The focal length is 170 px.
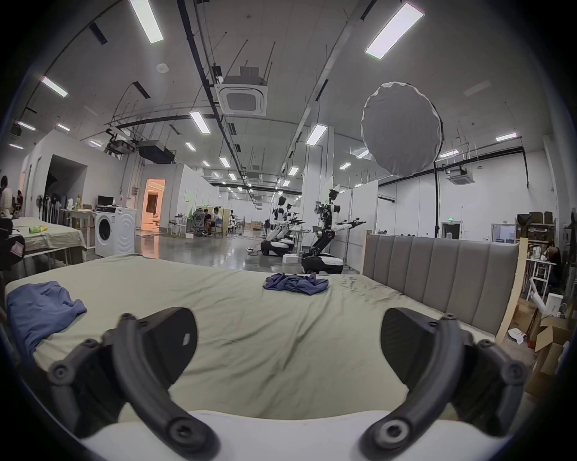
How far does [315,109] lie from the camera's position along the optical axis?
4.89 metres

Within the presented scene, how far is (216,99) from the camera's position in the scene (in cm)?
323.5

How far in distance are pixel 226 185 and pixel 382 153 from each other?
7287mm

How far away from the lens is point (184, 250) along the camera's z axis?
3.63m

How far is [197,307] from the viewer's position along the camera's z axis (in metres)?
0.53

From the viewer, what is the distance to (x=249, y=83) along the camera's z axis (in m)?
2.32

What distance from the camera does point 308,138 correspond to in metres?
4.64

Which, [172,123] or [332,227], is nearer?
[332,227]

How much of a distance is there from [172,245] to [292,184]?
235.23 inches

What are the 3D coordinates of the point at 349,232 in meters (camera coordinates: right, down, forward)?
(1.341, 0.042, 3.607)

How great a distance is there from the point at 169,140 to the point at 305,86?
241.74 inches

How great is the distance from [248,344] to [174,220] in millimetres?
7267

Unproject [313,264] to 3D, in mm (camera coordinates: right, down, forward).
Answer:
(403, 542, 2669)

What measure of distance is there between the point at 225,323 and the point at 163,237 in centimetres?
605.7

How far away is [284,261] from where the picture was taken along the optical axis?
362.3cm

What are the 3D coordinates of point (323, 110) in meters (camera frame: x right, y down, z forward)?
(1.218, -4.204, 4.932)

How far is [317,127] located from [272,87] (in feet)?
7.10

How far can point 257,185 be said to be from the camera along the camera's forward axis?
8.00 meters

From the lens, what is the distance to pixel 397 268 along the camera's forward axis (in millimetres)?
906

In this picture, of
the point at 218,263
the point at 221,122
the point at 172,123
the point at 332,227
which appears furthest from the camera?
the point at 172,123

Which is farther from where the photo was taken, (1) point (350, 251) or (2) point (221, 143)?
(2) point (221, 143)

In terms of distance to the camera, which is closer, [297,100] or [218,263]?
[218,263]

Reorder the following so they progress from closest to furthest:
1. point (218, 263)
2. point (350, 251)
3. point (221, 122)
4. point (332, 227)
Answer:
point (332, 227) < point (218, 263) < point (350, 251) < point (221, 122)
